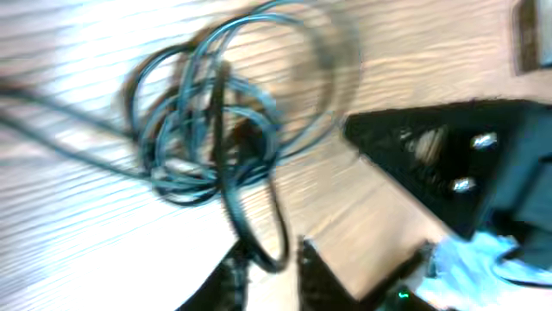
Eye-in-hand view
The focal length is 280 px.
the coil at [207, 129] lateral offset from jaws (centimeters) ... left by 4.7
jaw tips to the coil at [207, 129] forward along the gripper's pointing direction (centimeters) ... 11.0
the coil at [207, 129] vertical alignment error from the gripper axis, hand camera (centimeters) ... up by 0.4
